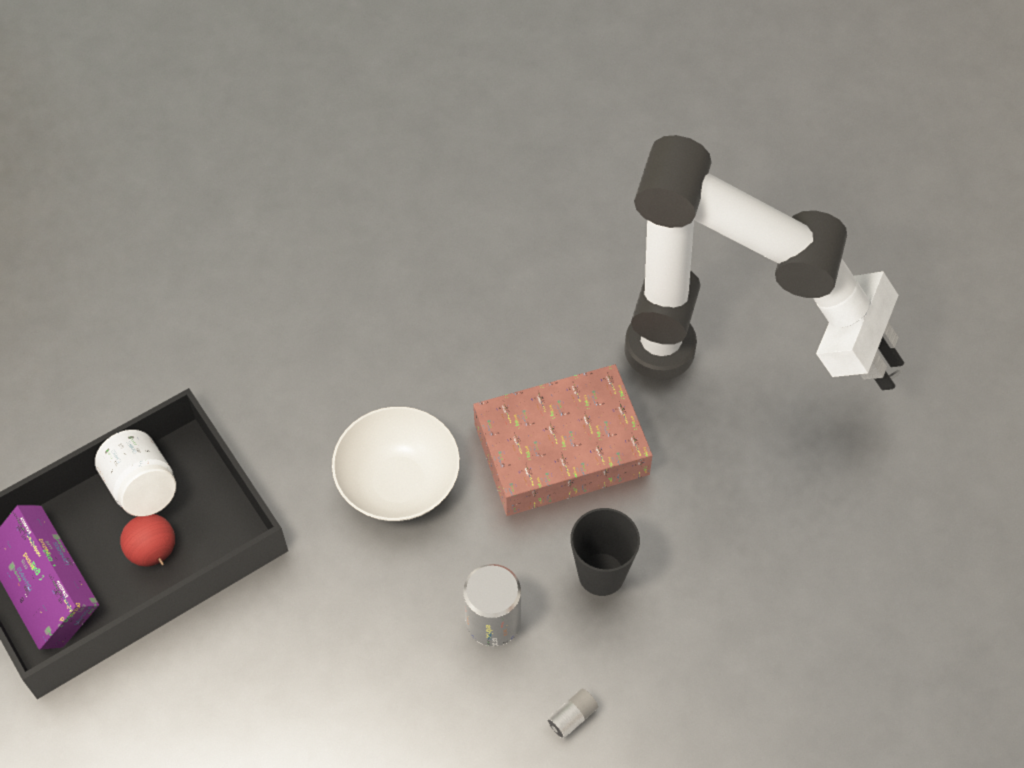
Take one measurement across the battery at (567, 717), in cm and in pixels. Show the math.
Actual size ≈ 6.6 cm
Edge pixels: (553, 730), (591, 696)
Size in the image = sqrt((591 - 553)^2 + (730 - 696)^2) = 51 px
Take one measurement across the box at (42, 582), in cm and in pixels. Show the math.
Actual size ≈ 18.3 cm
Edge pixels: (6, 519), (73, 634)
Size in the image = sqrt((73 - 6)^2 + (634 - 519)^2) = 133 px
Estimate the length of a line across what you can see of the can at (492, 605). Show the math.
Actual size ≈ 7.2 cm
Edge pixels: (464, 605), (520, 605)
Size in the image = 520 - 464 = 56 px
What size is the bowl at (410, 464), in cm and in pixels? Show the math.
Actual size ≈ 17.4 cm
Edge pixels: (332, 464), (458, 464)
Size in the image = 458 - 332 = 126 px
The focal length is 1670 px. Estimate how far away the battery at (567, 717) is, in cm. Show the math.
Depth = focal length * actual size / size in the image = 1670 * 6.6 / 51 = 216.1 cm
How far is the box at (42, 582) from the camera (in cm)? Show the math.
Depth = focal length * actual size / size in the image = 1670 * 18.3 / 133 = 229.8 cm
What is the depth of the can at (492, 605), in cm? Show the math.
Depth = focal length * actual size / size in the image = 1670 * 7.2 / 56 = 214.7 cm
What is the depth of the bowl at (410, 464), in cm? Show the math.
Depth = focal length * actual size / size in the image = 1670 * 17.4 / 126 = 230.6 cm
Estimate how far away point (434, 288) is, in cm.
250.4
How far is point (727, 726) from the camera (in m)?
2.17
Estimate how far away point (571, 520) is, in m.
2.31
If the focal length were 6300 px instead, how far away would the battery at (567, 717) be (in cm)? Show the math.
Depth = focal length * actual size / size in the image = 6300 * 6.6 / 51 = 815.3 cm
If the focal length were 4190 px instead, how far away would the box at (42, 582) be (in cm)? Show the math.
Depth = focal length * actual size / size in the image = 4190 * 18.3 / 133 = 576.5 cm
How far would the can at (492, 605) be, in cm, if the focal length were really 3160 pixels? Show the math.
Depth = focal length * actual size / size in the image = 3160 * 7.2 / 56 = 406.3 cm
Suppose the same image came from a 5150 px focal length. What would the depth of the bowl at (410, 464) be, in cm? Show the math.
Depth = focal length * actual size / size in the image = 5150 * 17.4 / 126 = 711.2 cm
